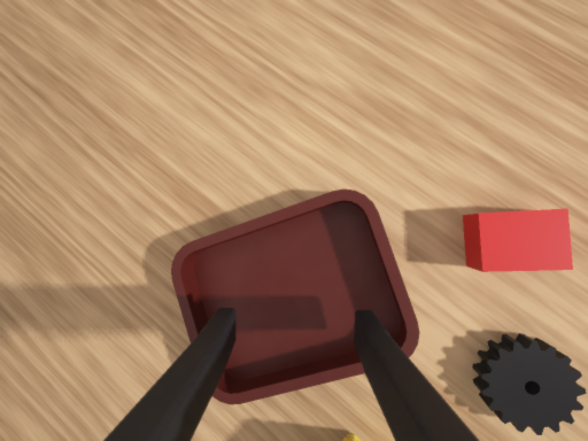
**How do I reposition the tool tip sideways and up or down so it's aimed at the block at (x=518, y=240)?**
Right 11 cm, then up 5 cm.

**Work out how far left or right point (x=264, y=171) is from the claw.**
Left 2 cm.

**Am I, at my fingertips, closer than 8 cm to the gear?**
No.

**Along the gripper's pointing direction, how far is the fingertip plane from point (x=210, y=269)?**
Approximately 4 cm.

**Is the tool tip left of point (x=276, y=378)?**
No.

